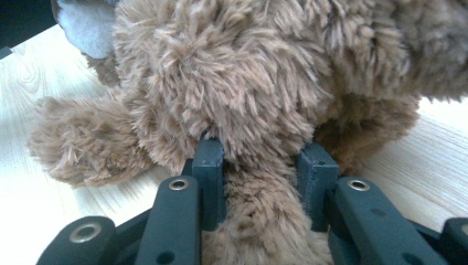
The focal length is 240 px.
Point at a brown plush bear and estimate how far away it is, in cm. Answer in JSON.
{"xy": [232, 72], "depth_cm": 7.7}
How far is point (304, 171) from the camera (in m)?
0.080
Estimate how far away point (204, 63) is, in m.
0.079
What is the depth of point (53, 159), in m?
0.122
